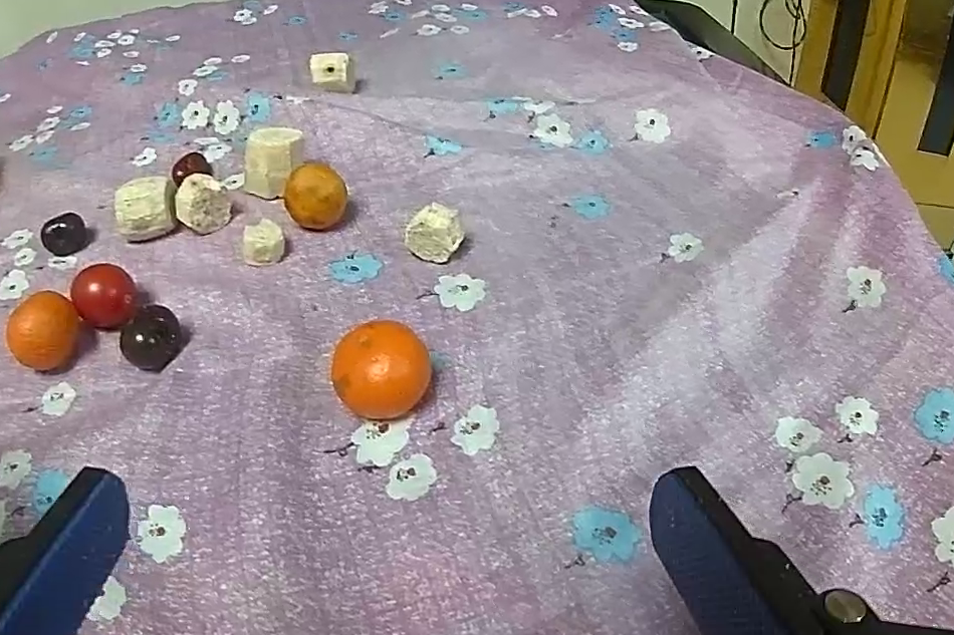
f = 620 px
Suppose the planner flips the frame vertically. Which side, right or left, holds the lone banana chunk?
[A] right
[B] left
B
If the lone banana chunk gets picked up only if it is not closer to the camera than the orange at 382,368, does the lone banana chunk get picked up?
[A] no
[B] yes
B
